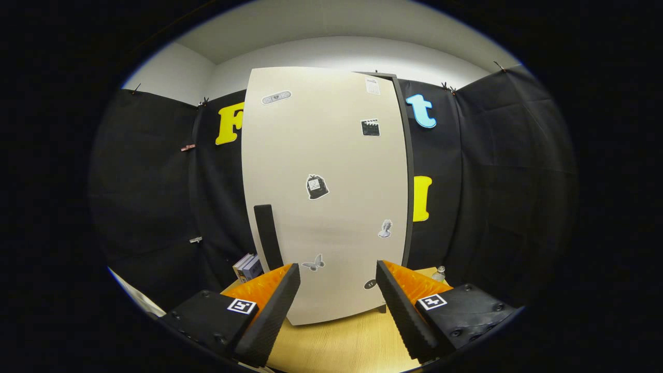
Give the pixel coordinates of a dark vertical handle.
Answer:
[268,235]

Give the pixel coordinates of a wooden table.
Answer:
(342,347)

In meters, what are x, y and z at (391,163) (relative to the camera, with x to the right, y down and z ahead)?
(0.119, -0.072, 0.337)

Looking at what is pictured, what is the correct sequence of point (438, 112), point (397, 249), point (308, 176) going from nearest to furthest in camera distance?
point (308, 176) < point (397, 249) < point (438, 112)

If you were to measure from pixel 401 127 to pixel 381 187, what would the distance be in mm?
170

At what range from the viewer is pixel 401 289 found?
8.8cm

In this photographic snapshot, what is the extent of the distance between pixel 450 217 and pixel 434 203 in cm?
17.3

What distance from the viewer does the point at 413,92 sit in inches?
31.29

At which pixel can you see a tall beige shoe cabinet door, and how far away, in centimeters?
(326,191), 29.8 centimeters

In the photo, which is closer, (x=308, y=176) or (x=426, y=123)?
(x=308, y=176)

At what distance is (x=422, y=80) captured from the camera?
78.1 centimetres

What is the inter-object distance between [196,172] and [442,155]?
1.58 m

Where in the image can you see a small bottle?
[440, 273]

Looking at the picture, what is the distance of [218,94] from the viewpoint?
0.90m

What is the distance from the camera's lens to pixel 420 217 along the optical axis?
886mm

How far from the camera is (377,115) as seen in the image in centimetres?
32.0

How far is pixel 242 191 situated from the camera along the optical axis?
2.985 feet

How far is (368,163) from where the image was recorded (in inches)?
12.60

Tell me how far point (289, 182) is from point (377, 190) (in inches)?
6.74

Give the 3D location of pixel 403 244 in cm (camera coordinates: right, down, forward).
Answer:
(16.4, 14.1, 37.0)

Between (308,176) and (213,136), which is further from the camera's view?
(213,136)
